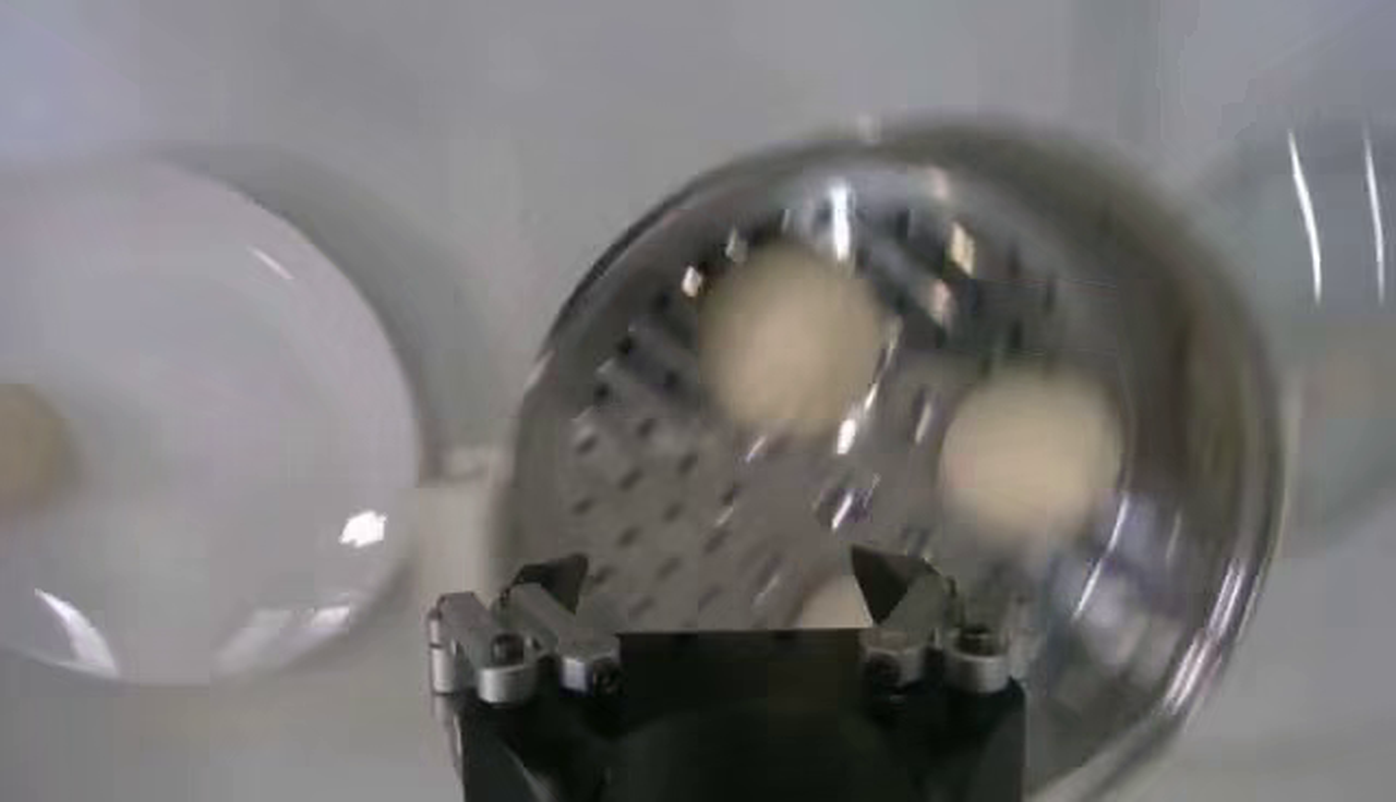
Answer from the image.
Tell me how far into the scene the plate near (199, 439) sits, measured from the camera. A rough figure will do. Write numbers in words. four hundred thirty millimetres
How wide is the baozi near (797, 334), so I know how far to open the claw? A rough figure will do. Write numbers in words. seventy-five millimetres
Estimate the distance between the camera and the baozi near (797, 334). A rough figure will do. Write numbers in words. two hundred seventy-three millimetres
